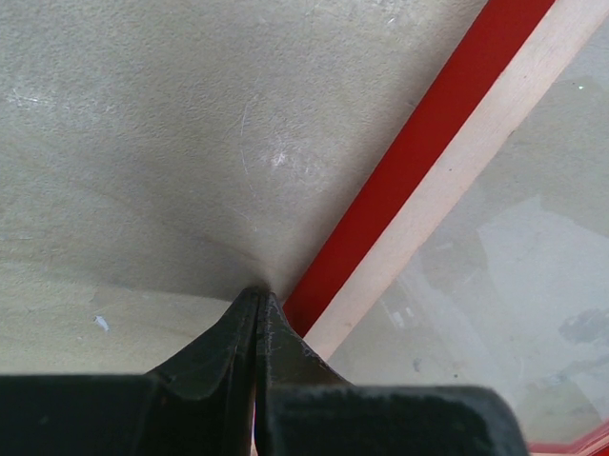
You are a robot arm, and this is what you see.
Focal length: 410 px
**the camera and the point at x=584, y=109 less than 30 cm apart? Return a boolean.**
true

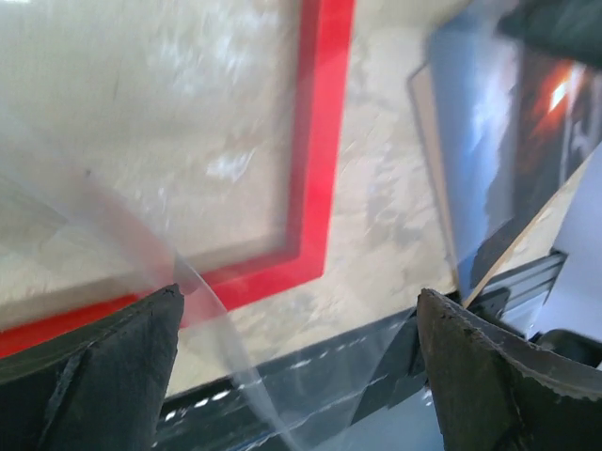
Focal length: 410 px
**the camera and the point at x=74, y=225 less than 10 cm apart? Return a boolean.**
false

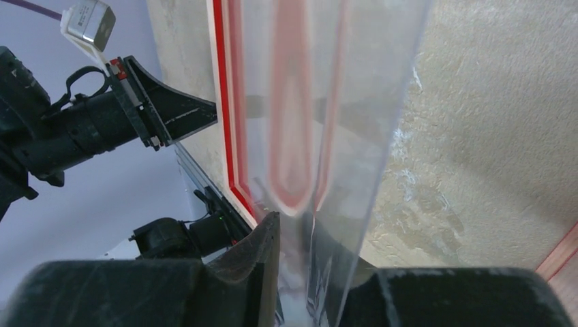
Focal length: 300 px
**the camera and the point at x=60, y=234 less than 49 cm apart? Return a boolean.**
false

